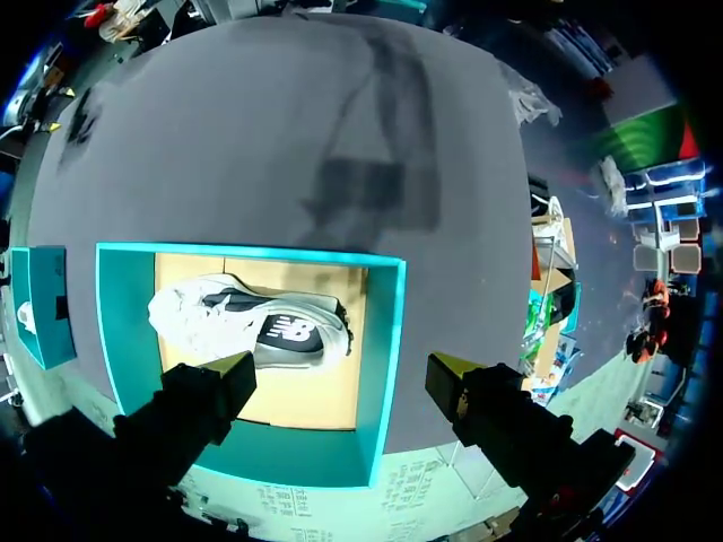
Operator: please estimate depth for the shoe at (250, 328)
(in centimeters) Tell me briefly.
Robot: The estimated depth of the shoe at (250, 328) from the camera is 22.6 cm.
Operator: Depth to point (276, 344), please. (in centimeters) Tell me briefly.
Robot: Point (276, 344) is at a depth of 28.8 cm.
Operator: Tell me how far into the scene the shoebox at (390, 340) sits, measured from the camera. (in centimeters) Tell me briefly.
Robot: The shoebox at (390, 340) sits 21.7 cm from the camera.
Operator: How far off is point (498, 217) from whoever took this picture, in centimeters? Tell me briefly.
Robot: The camera is separated from point (498, 217) by 37.1 cm.
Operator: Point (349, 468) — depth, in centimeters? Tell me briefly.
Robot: Point (349, 468) sits 25.1 cm from the camera.
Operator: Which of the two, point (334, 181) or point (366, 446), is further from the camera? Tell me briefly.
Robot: Measured from the camera, the farther of point (334, 181) and point (366, 446) is point (334, 181).
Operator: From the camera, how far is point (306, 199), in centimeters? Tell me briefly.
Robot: Along the camera's viewing axis, point (306, 199) is 33.3 cm out.
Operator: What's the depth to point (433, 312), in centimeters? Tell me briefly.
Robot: Point (433, 312) sits 36.1 cm from the camera.
